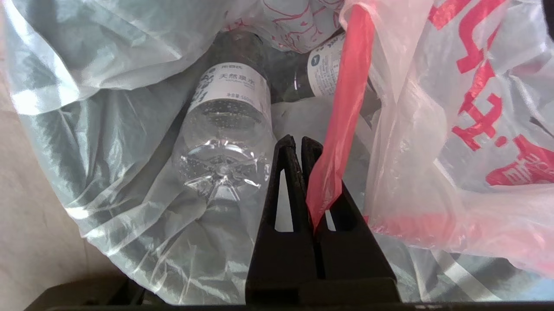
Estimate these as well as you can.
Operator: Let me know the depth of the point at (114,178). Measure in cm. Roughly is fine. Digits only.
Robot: 14
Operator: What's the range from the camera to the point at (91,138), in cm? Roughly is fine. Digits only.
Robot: 13
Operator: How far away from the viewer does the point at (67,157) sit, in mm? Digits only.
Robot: 124
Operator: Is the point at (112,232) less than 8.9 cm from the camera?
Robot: No
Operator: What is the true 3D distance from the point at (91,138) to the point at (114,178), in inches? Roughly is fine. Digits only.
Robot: 1
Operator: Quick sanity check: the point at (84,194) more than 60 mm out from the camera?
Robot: Yes
